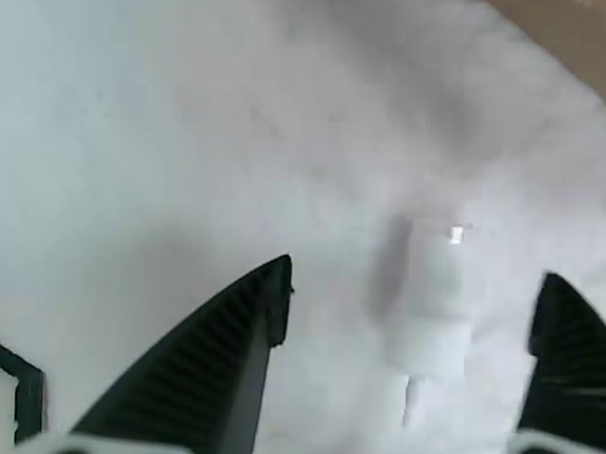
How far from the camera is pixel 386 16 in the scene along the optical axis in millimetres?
160

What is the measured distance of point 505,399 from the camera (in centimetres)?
17.2

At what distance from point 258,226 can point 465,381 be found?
8.2 centimetres

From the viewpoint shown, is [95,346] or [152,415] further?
[95,346]

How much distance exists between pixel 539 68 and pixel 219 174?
0.332 feet

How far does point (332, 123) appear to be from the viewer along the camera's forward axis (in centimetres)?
16.8

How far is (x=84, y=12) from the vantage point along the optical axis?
174 millimetres

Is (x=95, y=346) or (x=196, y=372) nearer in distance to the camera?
(x=196, y=372)

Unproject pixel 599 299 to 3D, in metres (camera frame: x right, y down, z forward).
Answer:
(0.088, 0.022, 0.163)

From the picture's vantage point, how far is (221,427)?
8.8cm

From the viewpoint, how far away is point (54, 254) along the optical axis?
0.19 m

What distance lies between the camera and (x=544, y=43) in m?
0.15

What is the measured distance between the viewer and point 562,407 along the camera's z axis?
86 mm

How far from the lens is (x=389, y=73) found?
163 millimetres

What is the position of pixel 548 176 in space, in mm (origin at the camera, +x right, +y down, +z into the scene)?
(72, -15, 161)

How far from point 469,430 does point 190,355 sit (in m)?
0.11

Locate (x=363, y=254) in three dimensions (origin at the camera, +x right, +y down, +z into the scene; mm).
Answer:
(19, 9, 172)

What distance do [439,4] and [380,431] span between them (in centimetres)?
13.3

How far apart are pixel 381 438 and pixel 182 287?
0.267 feet
